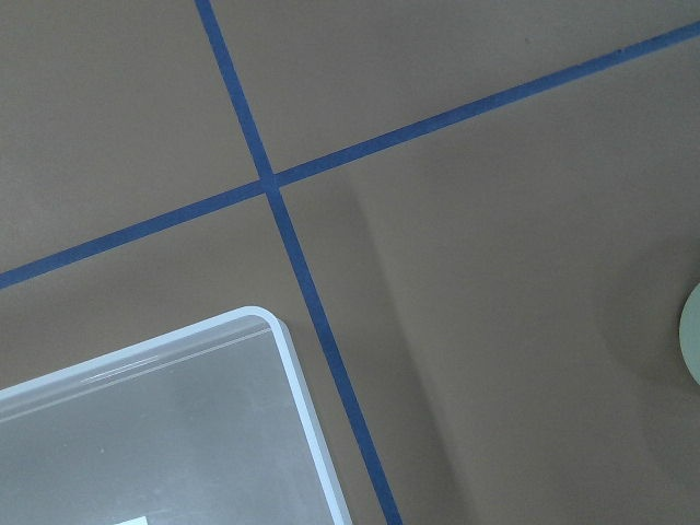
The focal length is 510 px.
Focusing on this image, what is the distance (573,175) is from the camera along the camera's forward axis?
354 millimetres

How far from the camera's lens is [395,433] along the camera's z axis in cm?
34.2

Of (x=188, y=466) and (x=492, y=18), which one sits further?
(x=492, y=18)

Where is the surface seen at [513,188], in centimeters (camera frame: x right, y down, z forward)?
(11.3, -5.3, 35.3)

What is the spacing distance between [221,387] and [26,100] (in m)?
0.238

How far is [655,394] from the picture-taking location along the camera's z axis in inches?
13.69

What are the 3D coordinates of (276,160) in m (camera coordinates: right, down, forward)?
(-0.051, -0.072, 0.350)

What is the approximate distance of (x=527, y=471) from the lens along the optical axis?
1.126 feet

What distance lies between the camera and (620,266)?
0.352 meters

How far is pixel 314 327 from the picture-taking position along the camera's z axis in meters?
0.345

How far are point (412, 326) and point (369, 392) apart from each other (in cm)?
5.3

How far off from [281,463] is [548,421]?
7.16 inches

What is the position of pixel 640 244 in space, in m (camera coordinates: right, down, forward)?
(0.201, -0.015, 0.353)

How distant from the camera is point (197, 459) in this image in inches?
13.26

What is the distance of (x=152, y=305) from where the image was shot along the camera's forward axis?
0.343m

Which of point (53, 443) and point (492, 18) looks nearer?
point (53, 443)

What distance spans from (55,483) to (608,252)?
15.91 inches

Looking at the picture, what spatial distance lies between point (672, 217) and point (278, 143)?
27.9cm

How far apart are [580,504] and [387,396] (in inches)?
5.88

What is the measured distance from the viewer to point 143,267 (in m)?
0.344
